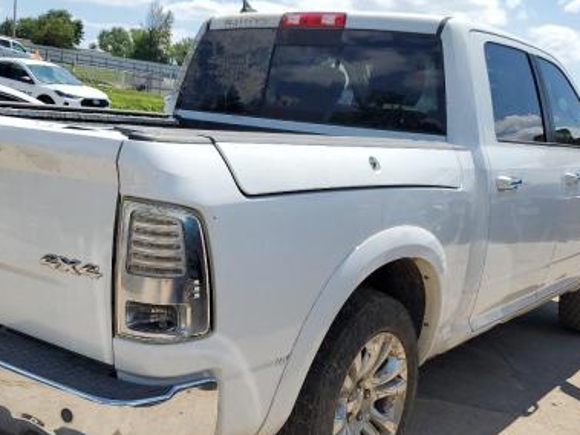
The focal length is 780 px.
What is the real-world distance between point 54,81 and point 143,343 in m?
20.8

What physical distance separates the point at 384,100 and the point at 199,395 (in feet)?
6.69

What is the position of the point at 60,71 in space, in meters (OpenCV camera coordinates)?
(-6.63, -4.21, 22.52)

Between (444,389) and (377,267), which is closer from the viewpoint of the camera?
(377,267)

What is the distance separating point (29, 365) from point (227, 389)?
568 millimetres

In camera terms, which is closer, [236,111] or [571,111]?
[236,111]

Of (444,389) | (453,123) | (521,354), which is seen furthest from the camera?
(521,354)

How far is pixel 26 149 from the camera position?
219cm

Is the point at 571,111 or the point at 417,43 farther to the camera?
the point at 571,111

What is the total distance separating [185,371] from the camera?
211 centimetres

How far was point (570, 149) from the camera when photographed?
182 inches

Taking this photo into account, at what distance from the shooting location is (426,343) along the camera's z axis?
135 inches

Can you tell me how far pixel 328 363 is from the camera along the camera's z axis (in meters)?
2.69

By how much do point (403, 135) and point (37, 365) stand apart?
2.07 m

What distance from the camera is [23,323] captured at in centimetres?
231

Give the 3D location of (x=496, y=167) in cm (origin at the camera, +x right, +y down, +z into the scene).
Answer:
(95, -23, 364)

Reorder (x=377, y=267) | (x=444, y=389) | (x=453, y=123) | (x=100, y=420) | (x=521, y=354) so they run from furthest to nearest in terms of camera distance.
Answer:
(x=521, y=354)
(x=444, y=389)
(x=453, y=123)
(x=377, y=267)
(x=100, y=420)

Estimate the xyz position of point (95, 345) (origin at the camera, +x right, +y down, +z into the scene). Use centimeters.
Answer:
(-54, 36, 213)

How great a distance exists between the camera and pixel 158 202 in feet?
6.66

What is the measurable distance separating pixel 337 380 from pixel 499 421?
184 centimetres

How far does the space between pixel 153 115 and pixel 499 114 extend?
6.40 ft

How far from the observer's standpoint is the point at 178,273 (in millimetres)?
2064

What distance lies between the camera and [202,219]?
6.77 feet
